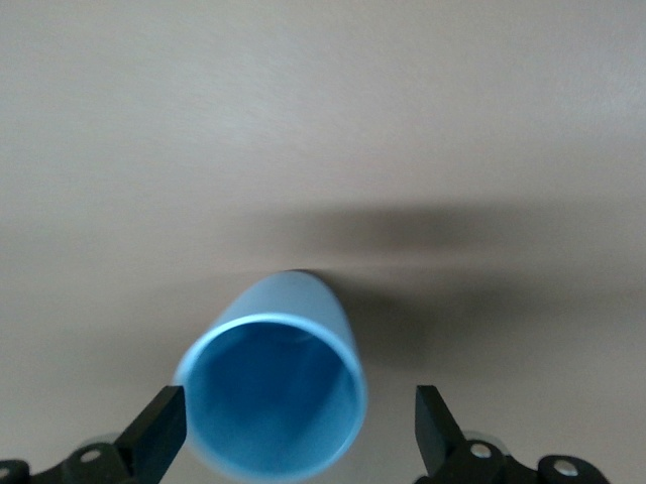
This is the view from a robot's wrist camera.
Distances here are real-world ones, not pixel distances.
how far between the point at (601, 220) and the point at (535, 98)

8.7 cm

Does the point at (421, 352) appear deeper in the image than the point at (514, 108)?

yep

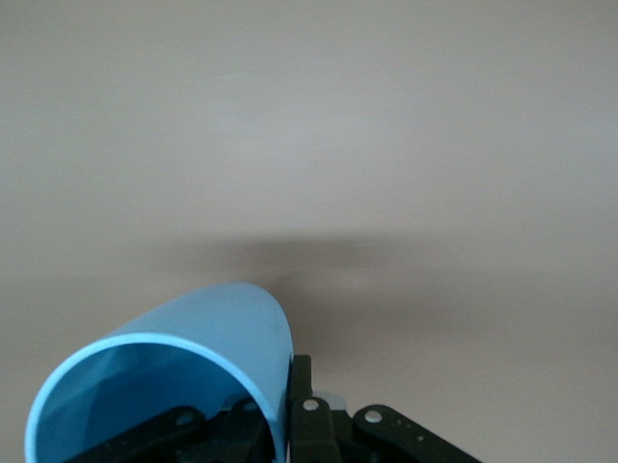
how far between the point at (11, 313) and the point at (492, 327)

41.2 cm

